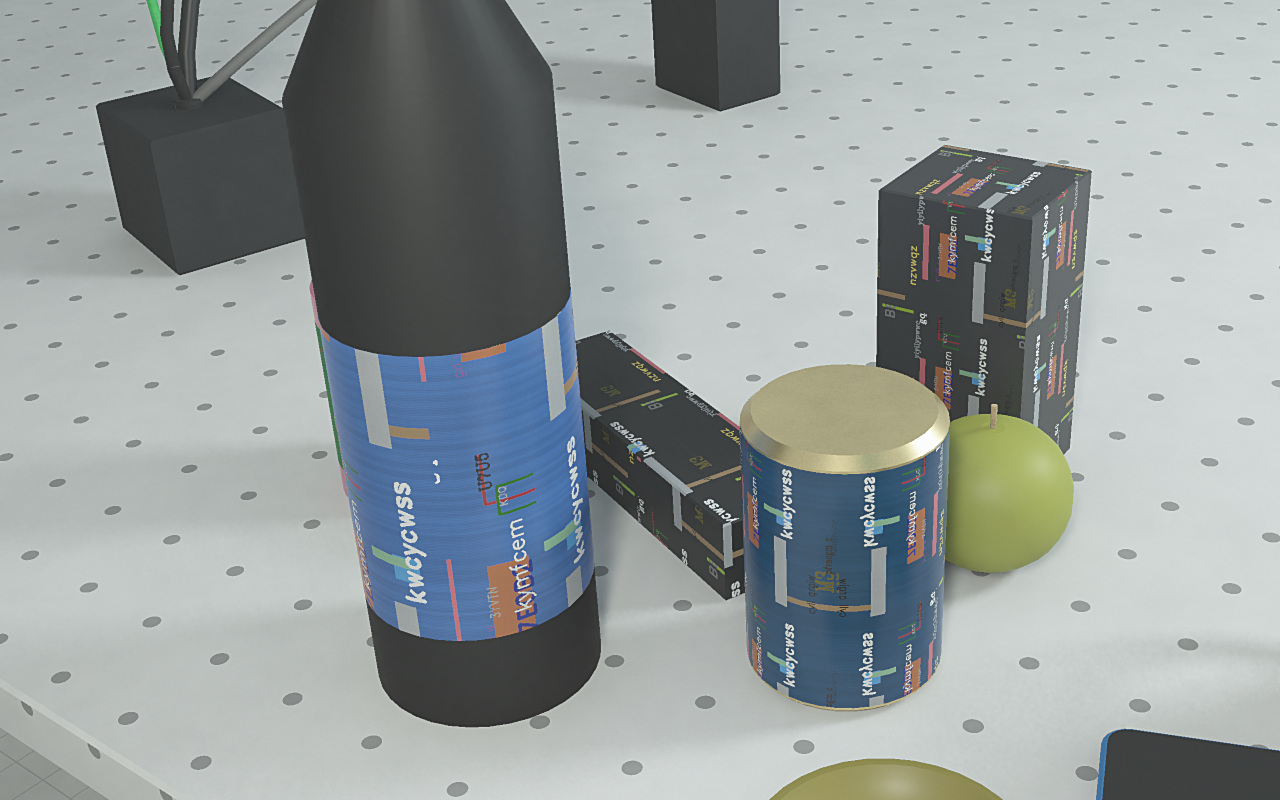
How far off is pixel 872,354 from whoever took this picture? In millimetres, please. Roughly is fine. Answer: It's about 853 mm away.
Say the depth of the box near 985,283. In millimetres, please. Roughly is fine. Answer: 677 mm from the camera.
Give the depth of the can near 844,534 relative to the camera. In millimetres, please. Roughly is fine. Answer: It's 565 mm away.
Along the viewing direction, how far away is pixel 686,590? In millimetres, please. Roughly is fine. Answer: The depth is 680 mm.
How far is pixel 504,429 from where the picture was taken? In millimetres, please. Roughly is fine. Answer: It's roughly 556 mm from the lens.
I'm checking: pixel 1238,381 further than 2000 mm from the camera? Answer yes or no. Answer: No.
